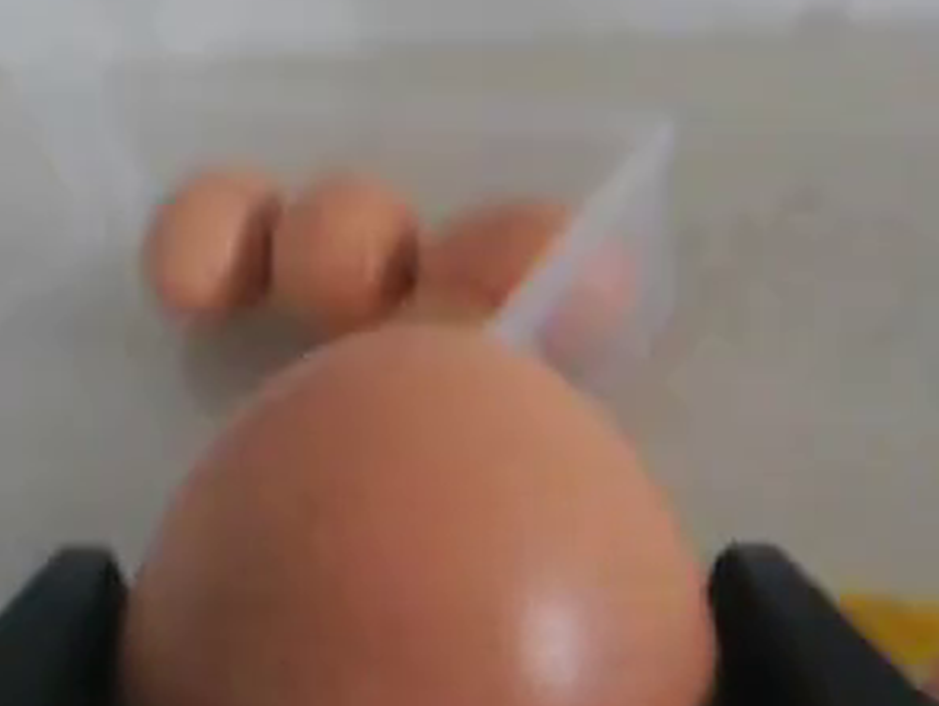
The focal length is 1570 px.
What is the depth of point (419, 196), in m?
0.445
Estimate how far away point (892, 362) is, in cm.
38.8
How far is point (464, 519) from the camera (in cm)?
9.7
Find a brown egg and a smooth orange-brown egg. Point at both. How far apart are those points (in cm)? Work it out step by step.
Brown egg: at (419, 640), depth ≈ 9.3 cm
Smooth orange-brown egg: at (349, 228), depth ≈ 42.6 cm
Difference in the image plane ≈ 4.2 cm
Depth difference = 42.6 − 9.3 = 33.3 cm
Total distance = √(difference in the image plane² + depth difference²) = √(4.2² + 33.3²) = 33.6 cm
